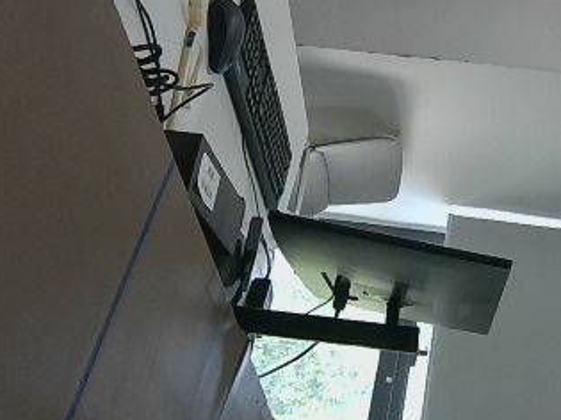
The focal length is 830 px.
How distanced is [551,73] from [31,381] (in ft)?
6.481

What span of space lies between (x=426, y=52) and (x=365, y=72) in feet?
0.656

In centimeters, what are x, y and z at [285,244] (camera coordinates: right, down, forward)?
(0.8, 4.8, 115.2)

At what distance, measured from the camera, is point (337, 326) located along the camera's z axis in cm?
126.8

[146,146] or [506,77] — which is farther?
[506,77]

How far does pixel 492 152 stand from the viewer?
8.745 ft

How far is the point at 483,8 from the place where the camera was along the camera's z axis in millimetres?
2394

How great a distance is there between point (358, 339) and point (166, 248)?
0.509 metres

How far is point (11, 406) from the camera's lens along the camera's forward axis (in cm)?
59.3

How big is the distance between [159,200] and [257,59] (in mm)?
595

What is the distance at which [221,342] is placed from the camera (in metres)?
1.050

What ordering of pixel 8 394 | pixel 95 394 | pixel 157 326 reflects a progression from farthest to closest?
1. pixel 157 326
2. pixel 95 394
3. pixel 8 394

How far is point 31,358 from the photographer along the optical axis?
0.609 metres

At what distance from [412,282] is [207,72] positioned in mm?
415

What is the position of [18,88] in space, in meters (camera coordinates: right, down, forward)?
(-0.167, -0.078, 0.551)

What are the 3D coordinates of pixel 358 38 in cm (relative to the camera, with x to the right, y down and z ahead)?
(23.0, -50.4, 242.0)

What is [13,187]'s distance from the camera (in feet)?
1.834

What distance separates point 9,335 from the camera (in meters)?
0.579

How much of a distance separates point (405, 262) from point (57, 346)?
0.552 m

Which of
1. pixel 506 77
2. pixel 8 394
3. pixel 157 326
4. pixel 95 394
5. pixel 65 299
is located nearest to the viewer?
pixel 8 394

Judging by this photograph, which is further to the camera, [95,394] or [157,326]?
[157,326]

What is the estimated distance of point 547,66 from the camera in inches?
89.50
